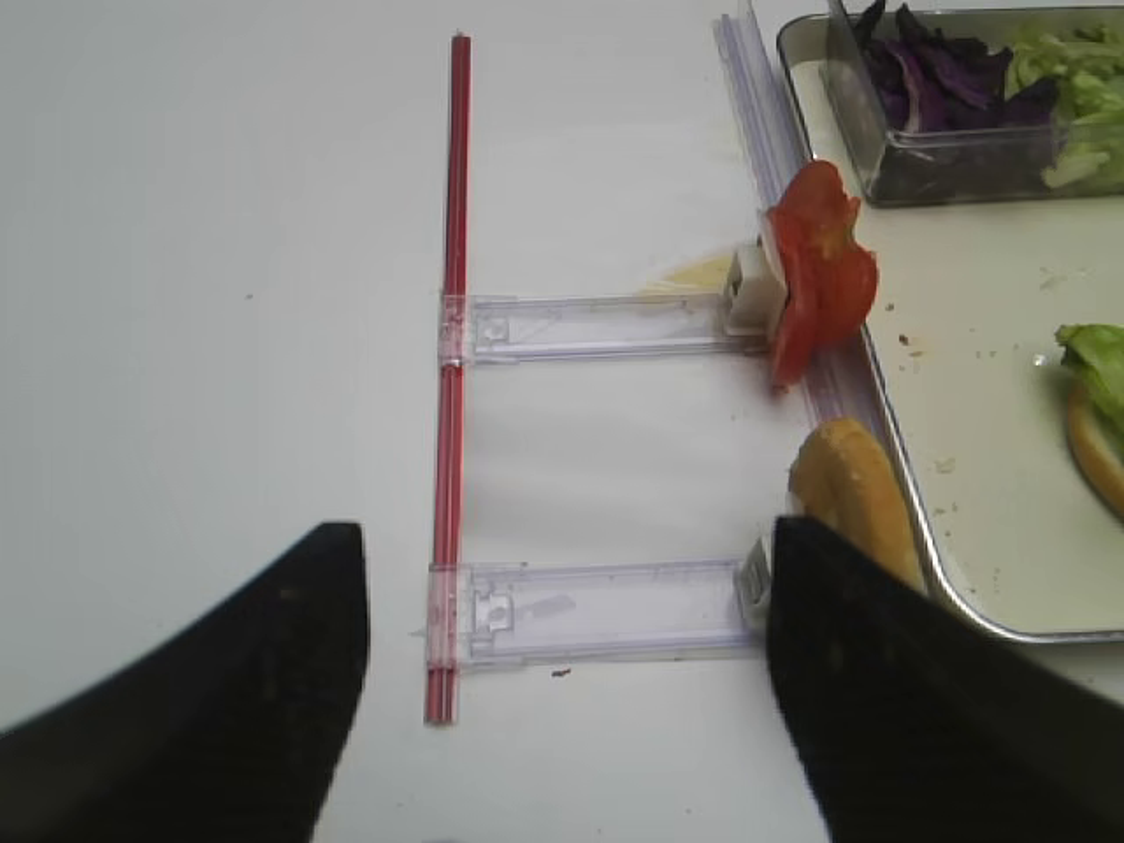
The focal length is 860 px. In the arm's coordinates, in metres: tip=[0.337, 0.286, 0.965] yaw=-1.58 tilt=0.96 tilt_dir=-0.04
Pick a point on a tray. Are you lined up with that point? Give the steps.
Tray: at (980, 280)
Going straight down, the gripper lands at: (539, 802)
Error right in the image ≈ 0.212 m
Error up in the image ≈ 0.227 m
Image right, in the arm's axes = (cos(yaw), sin(yaw)) = (cos(-1.58), sin(-1.58)) = (-0.009, -1.000)
Image up, in the arm's axes = (-sin(yaw), cos(yaw)) = (1.000, -0.009)
Move = error right · image right + error up · image up = 0.212 · (-0.009, -1.000) + 0.227 · (1.000, -0.009) = (0.225, -0.214) m
Target = tip + move = (0.337, 0.286) + (0.225, -0.214) = (0.562, 0.072) m
Length of the move = √(0.225² + (-0.214)²) = 0.311 m
Lined up (within 0.02 m)? 0.311 ≥ 0.02, so no
